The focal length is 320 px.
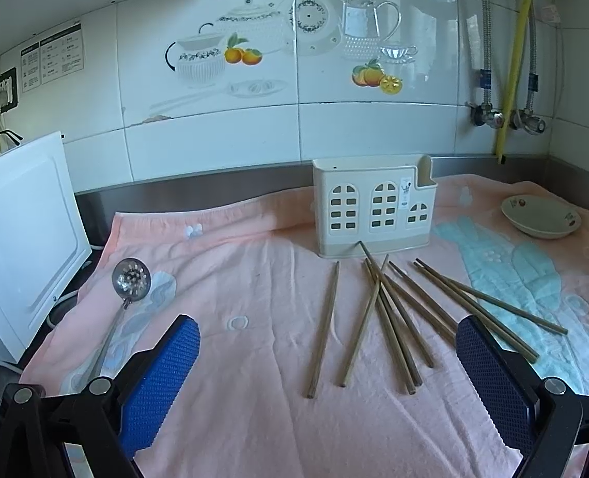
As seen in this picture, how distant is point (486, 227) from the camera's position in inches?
21.44

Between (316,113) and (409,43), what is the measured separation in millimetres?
229

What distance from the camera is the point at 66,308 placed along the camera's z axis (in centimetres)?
39.9

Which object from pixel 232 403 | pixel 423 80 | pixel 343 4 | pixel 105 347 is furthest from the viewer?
pixel 423 80

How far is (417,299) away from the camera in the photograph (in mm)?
387

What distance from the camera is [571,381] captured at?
218 millimetres

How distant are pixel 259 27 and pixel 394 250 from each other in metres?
0.44

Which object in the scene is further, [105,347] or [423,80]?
[423,80]

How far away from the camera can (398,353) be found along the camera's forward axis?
30.8 cm

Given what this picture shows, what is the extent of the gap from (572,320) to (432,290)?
21.3 centimetres

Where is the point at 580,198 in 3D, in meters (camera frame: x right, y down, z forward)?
(0.663, -0.089, 0.514)

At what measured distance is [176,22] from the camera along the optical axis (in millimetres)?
433

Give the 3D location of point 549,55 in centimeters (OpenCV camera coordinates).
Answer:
(61.6, -45.5, 49.2)

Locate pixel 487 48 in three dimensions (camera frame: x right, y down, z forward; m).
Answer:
(0.372, -0.378, 0.459)

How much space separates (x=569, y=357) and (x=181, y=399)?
43.0 cm

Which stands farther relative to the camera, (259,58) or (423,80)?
(423,80)

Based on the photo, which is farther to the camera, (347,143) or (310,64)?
(347,143)

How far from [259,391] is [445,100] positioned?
0.60 meters

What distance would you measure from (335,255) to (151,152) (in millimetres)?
384

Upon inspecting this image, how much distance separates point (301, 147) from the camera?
571 millimetres

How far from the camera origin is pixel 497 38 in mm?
482

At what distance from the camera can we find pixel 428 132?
578 mm

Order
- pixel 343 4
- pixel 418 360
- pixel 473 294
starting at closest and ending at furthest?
1. pixel 418 360
2. pixel 473 294
3. pixel 343 4
